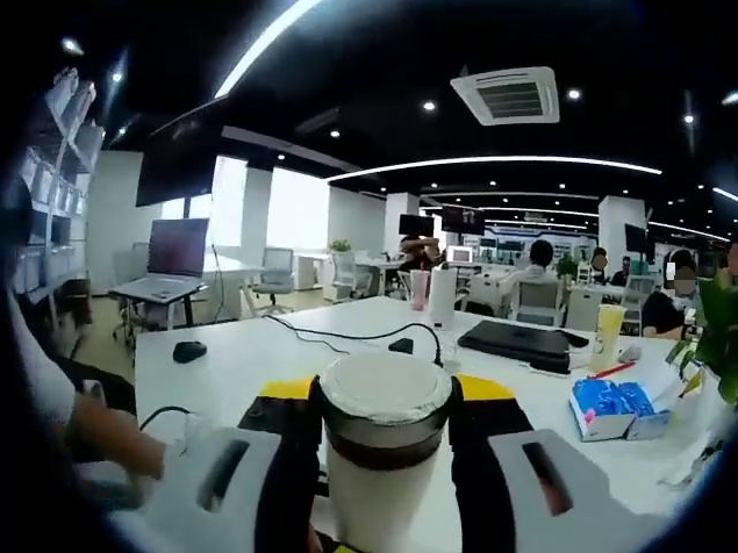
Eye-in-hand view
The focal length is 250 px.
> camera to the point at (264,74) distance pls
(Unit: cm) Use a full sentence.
Judging by eye, the point at (264,74) is 191 centimeters from the camera.
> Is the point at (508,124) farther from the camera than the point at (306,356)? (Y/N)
Y
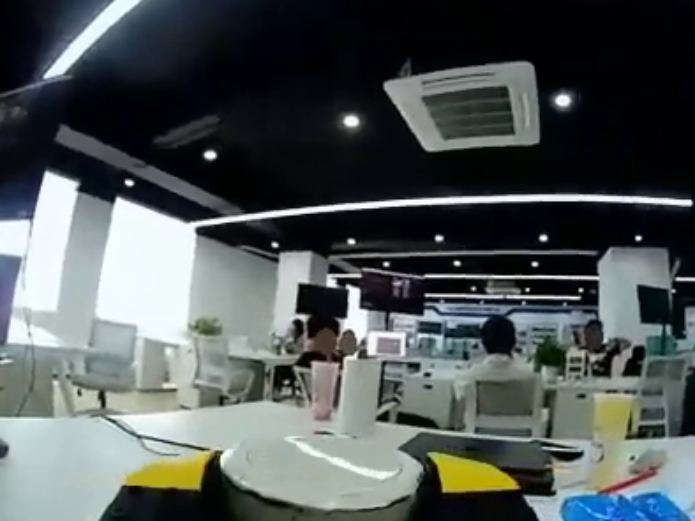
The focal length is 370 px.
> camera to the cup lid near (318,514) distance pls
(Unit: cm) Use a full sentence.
Judging by eye, the cup lid near (318,514) is 7 centimeters from the camera.
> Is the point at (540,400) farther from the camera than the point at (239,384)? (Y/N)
N
